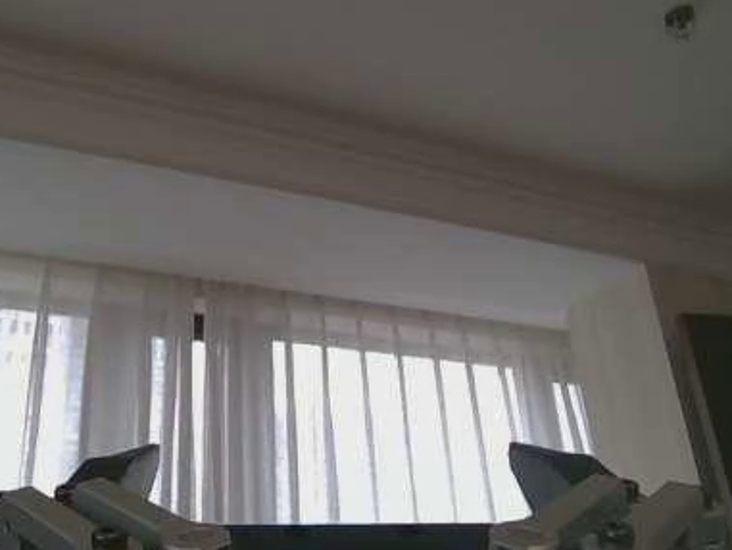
Which is the more distant of the spot at [114, 25] and the spot at [243, 379]? -> the spot at [243, 379]
Which is the more distant of the spot at [135, 175] and the spot at [221, 470]? -> the spot at [221, 470]
Which is the more distant of the spot at [596, 349] and the spot at [550, 2]? -> the spot at [596, 349]
dist the spot at [246, 329] to the spot at [114, 25]? A rough figure will do. -> 4 ft
Depth estimate for the spot at [246, 329], please. A rough figure will do. -> 9 ft
Can you measure the spot at [243, 379] to the spot at [221, 470]? A rough figure will do. -> 1 ft
